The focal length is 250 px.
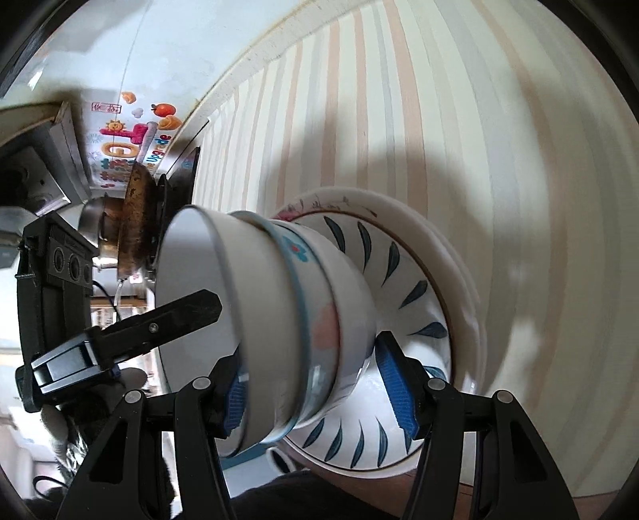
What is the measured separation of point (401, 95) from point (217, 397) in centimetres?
20.6

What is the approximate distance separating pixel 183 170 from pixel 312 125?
0.474 m

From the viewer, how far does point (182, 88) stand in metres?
0.320

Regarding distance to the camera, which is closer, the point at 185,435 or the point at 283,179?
the point at 185,435

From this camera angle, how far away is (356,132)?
0.555 feet

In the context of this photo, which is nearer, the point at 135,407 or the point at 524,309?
the point at 135,407

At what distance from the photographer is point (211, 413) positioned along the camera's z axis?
0.063 metres

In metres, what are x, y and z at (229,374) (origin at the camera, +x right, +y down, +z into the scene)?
(-0.032, 0.037, 0.079)

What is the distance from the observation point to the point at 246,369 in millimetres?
67

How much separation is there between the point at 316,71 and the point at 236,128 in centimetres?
17.4

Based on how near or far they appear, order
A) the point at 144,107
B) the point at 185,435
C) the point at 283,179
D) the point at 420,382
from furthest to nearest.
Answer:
1. the point at 144,107
2. the point at 283,179
3. the point at 420,382
4. the point at 185,435

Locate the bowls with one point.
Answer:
[280,320]

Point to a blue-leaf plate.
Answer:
(403, 304)

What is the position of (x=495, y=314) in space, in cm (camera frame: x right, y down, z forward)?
(9.4, 2.3, 10.5)

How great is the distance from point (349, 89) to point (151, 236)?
47.9cm

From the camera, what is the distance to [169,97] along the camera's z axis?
337 millimetres

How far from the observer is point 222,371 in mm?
80

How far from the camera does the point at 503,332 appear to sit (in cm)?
10.1

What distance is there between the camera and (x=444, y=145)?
123mm
